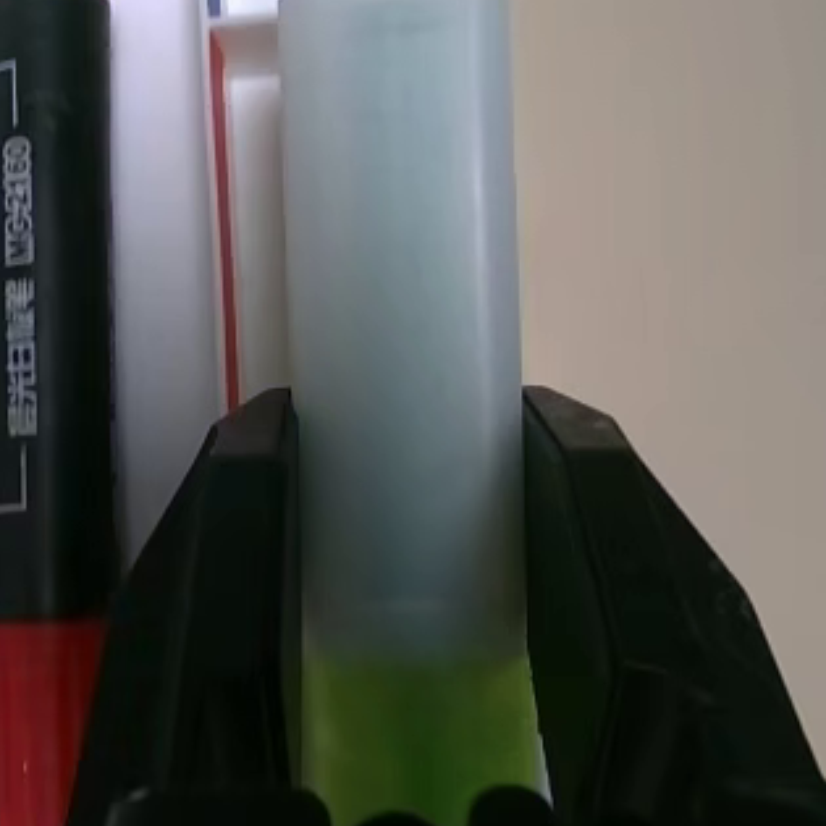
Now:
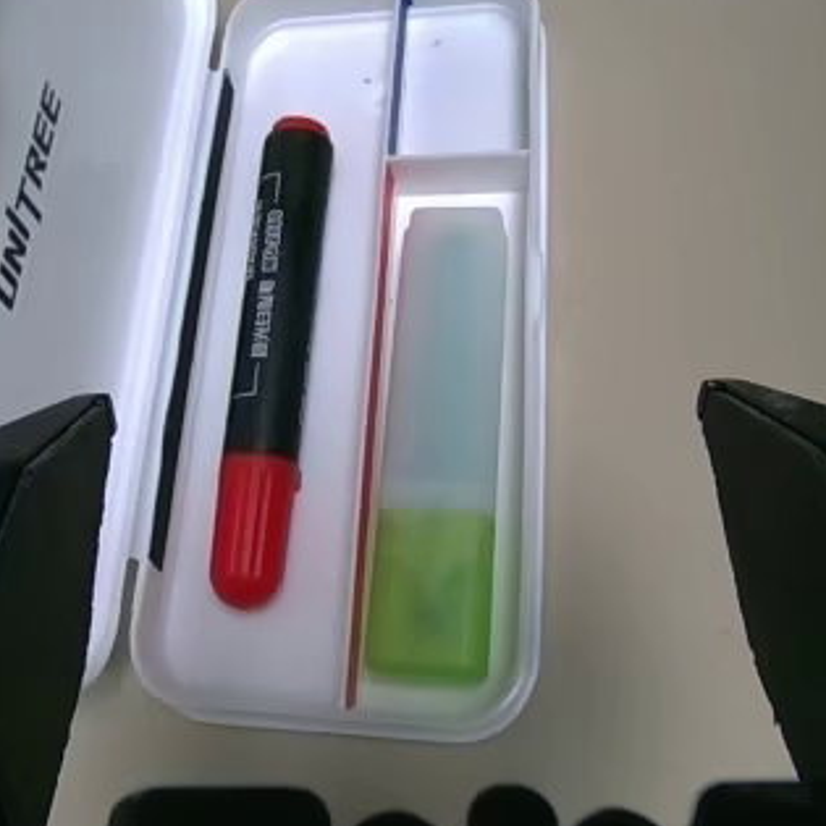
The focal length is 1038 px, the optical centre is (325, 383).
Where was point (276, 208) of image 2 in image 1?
[17, 135]
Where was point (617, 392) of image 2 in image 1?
[641, 420]
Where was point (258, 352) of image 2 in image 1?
[20, 425]
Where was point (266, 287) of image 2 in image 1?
[18, 294]
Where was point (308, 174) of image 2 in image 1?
[66, 60]
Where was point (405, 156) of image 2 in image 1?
[237, 15]
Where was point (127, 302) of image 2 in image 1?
out of view
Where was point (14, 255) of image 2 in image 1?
out of view
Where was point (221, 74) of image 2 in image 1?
out of view
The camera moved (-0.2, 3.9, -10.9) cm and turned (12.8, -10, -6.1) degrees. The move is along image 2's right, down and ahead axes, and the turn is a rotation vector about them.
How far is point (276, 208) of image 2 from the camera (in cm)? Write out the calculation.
Same point in image 1: (17, 135)
Lens distortion: small
Without the rotation = (17, 135) rotated by (-12.8, 10, 6.1) degrees = (227, 356)
Parallax in y = 356 - 208 = 148 px
Pixels from centre = 356 - 383 = -27 px
Depth = (focal length * move down - pixels from centre * move ahead) / parallax = (1038 * 3.9 - (-27) * (-10.9)) / 148 = (4048.2 - 294.3) / 148 = 3753.9 / 148 = 25.4 cm
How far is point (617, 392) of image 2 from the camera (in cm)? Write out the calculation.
Same point in image 1: (641, 420)
Lens distortion: small
Without the rotation = (641, 420) rotated by (-12.8, 10, 6.1) degrees = (850, 718)
Parallax in y = 718 - 392 = 326 px
Pixels from centre = 718 - 383 = 335 px
Depth = (focal length * move down - pixels from centre * move ahead) / parallax = (1038 * 3.9 - 335 * (-10.9)) / 326 = (4048.2 - (-3651.5)) / 326 = 7699.7 / 326 = 23.6 cm
